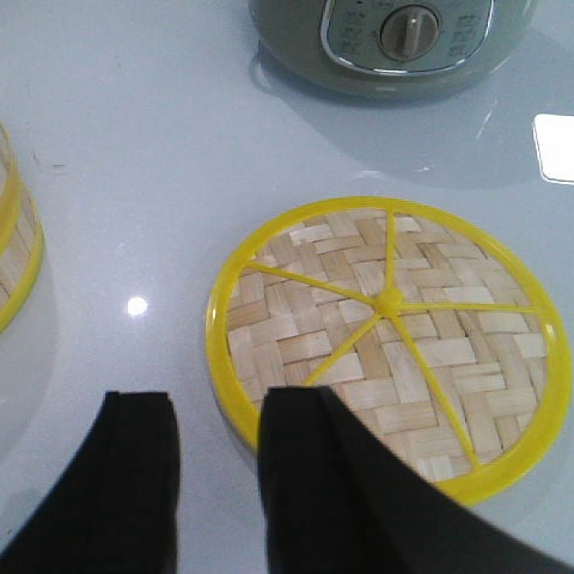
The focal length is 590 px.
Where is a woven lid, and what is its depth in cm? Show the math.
Pixel: (386, 301)
Endpoints: (213, 292), (568, 387)
Apparent size = sqrt((568 - 213)**2 + (387 - 292)**2) = 367 px
True size ~ 21.6 cm
Distance from the camera = focal length * true size / apparent size = 590 * 21.6 / 367 = 34.7 cm
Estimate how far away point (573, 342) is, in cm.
38.3
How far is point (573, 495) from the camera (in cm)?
33.0
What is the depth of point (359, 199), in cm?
43.1
